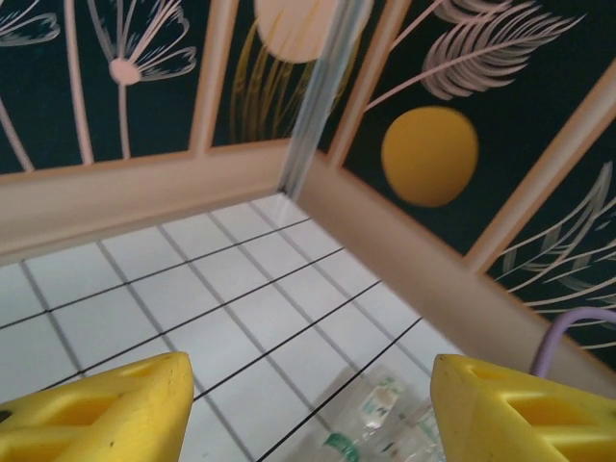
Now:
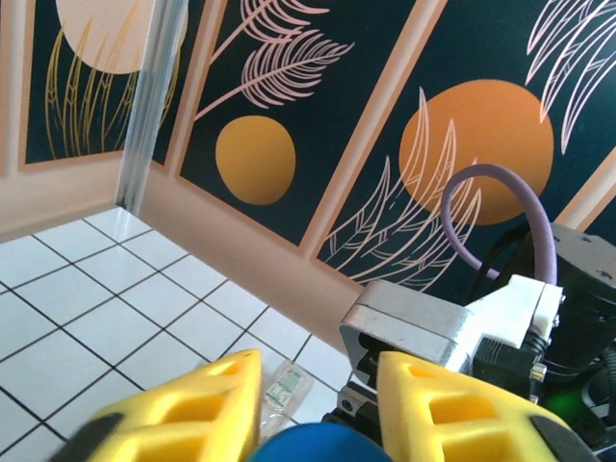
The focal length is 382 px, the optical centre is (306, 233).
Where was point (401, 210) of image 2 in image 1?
[615, 233]
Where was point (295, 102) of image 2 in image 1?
[486, 92]
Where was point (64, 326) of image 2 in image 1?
[226, 305]
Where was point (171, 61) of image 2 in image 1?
[350, 48]
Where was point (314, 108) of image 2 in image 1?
[511, 99]
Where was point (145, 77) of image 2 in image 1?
[322, 65]
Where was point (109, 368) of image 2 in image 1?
[260, 353]
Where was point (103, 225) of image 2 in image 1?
[264, 210]
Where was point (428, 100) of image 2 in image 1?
out of view
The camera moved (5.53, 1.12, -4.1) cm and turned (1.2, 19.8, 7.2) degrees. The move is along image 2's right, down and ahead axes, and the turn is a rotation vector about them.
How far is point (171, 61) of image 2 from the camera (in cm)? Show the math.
In image 1: (350, 48)
Lens distortion: small
Corrected for the turn = (350, 48) rotated by (-1.2, -19.8, -7.2) degrees = (193, 57)
Disparity in x = 193 - 171 = 22 px
Pixels from centre = 193 - 306 = -113 px
Depth = (focal length * move right - pixels from centre * move ahead) / disparity = (382 * 5.53 - (-113) * (-4.1)) / 22 = (2112.46 - 463.3) / 22 = 1649.16 / 22 = 75.0 cm
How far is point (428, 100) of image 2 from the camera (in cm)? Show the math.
In image 1: out of view, so can't triangulate
Depth by eye ~ 60.4 cm
